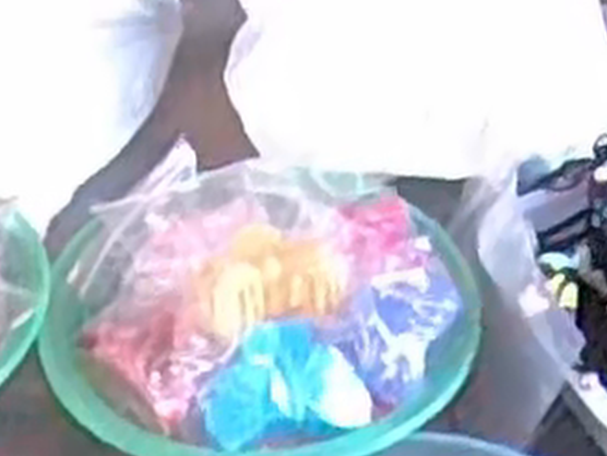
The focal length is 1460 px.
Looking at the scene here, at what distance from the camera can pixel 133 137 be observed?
1023 mm

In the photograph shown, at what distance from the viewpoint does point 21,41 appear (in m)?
1.036

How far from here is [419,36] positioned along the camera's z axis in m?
1.047

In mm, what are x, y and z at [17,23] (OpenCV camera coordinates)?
(-202, -145, 1046)

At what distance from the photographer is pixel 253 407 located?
74.4cm

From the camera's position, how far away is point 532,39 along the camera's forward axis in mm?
1053

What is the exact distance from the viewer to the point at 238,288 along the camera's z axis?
765mm

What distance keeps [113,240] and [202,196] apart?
6.1cm

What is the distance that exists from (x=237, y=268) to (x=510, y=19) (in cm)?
38.9

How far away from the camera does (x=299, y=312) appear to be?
77.1 cm

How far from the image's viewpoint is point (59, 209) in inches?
37.05

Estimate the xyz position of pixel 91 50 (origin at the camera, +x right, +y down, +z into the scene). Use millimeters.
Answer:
(-152, -128, 1060)

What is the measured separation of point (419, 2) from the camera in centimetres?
106.2

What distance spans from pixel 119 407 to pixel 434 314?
0.567 ft

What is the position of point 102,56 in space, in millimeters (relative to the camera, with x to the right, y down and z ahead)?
(-145, -124, 1064)
